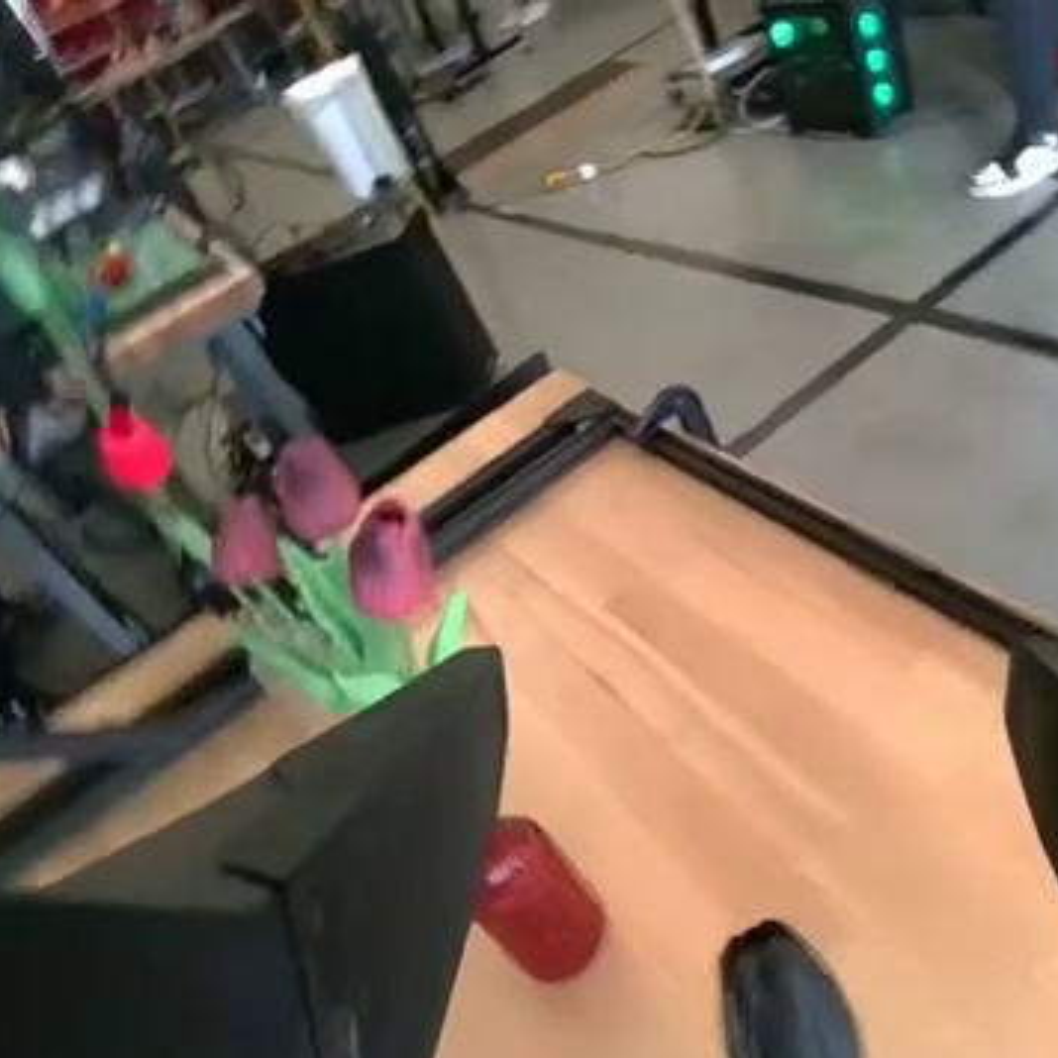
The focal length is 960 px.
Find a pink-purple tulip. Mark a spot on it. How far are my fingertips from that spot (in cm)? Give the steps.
Where the fingertips would meet: pixel (746, 690), depth ≈ 10.9 cm
Pink-purple tulip: pixel (390, 539), depth ≈ 34.8 cm
Ahead = object depth - fingertip depth = 34.8 - 10.9 = 23.9 cm
Right of the fingertips ≈ -10.6 cm
Down from the fingertips ≈ -1.4 cm
Total distance = √(ahead² + right² + down²) = √(23.9² + (-10.6)² + (-1.4)²) = 26.2 cm
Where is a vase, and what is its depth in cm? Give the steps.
Location: (542, 910)
Edge pixels: (495, 941), (571, 865)
Size in pixels = √((571 - 495)² + (941 - 865)²) = 107 px
True size ≈ 5.6 cm
Depth = focal length · true size / size in pixels = 960 · 5.6 / 107 = 50.2 cm
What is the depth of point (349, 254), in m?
2.736
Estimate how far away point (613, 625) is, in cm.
76.5
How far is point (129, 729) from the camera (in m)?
0.829
